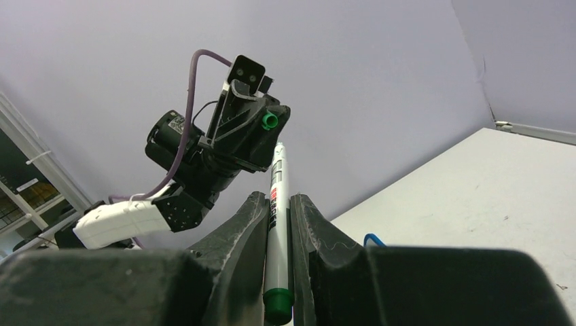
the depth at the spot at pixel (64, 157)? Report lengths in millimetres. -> 692 mm
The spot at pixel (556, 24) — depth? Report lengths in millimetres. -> 544 mm
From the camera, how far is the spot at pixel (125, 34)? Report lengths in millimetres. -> 643 mm
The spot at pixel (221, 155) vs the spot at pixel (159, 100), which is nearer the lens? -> The spot at pixel (221, 155)
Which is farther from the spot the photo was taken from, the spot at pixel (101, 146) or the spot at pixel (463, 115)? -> The spot at pixel (463, 115)
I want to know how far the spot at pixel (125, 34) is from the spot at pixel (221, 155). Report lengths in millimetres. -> 518 mm
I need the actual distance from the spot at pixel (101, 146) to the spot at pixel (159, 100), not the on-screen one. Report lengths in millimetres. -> 180 mm
